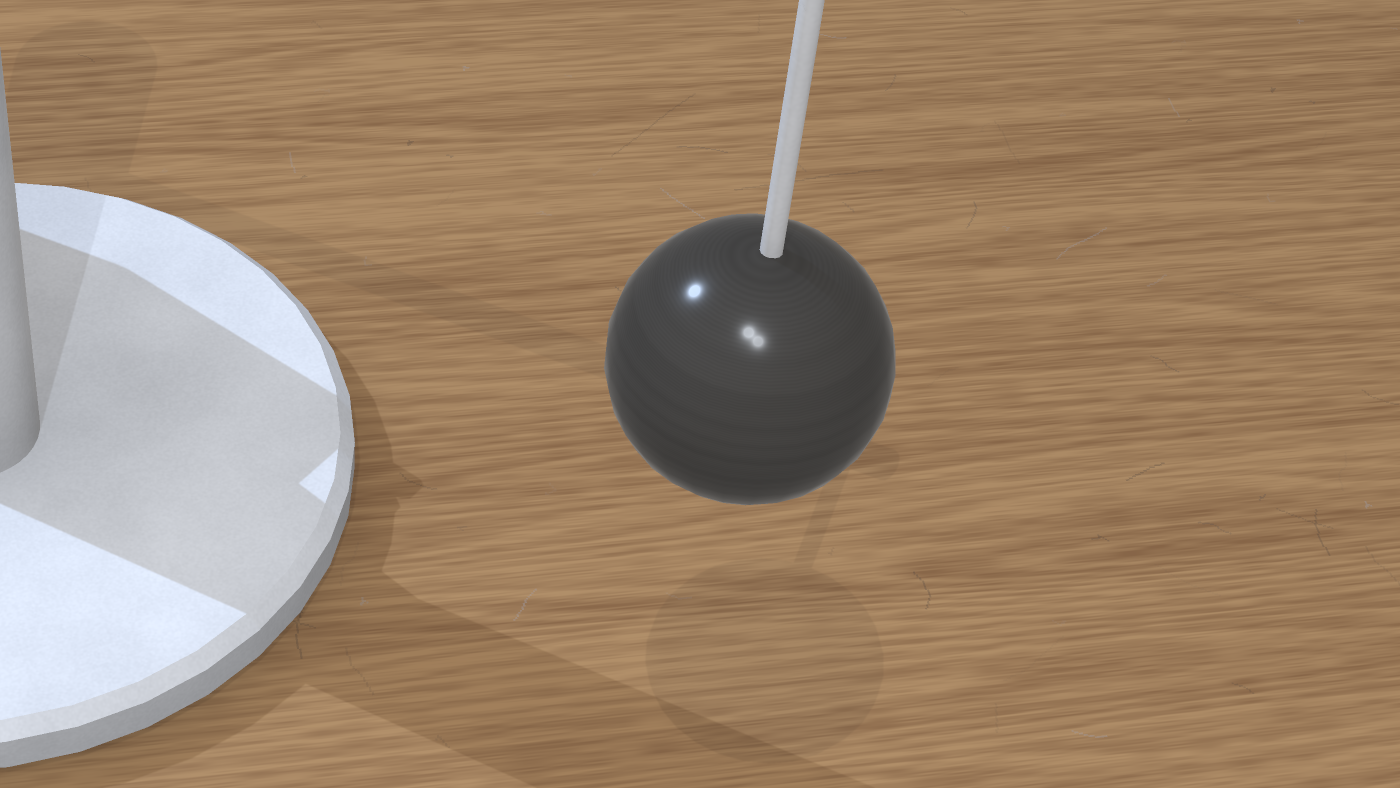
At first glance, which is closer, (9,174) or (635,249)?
(9,174)

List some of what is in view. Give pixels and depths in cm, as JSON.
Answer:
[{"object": "ball", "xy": [749, 361], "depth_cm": 38.7}]

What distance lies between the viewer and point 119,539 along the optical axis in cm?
55.6

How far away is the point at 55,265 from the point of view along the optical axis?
23.90 inches

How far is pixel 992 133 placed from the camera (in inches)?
27.21

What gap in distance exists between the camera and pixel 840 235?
660 mm

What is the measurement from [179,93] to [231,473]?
0.451ft

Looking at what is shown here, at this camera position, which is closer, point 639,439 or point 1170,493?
point 639,439

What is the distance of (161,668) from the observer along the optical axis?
535mm

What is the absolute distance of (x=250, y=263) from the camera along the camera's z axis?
614mm

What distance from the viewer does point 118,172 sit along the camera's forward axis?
0.65 metres

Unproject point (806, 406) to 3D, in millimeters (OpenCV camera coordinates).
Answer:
(15, 2, 390)

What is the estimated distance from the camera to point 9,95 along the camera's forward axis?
2.181 feet

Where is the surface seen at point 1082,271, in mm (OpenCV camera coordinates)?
(91, -29, 659)

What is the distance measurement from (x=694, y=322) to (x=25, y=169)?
305 mm

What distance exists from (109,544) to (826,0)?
26.1cm

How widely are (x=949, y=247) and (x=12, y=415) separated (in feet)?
0.74

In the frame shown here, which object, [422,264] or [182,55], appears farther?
[182,55]
